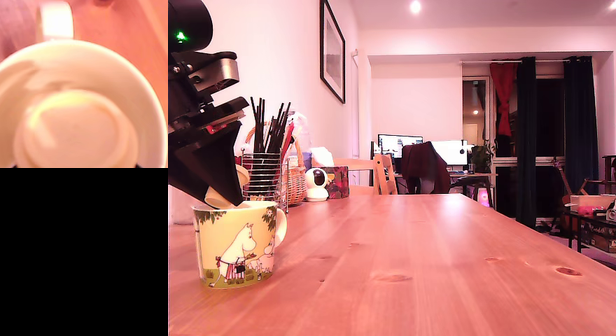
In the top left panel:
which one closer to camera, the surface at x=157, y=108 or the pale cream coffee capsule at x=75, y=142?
the pale cream coffee capsule at x=75, y=142

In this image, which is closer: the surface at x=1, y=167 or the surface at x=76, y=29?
the surface at x=1, y=167

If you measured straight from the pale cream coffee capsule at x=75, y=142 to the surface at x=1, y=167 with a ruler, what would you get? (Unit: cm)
6.2 centimeters

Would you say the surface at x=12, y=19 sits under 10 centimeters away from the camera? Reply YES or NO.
NO

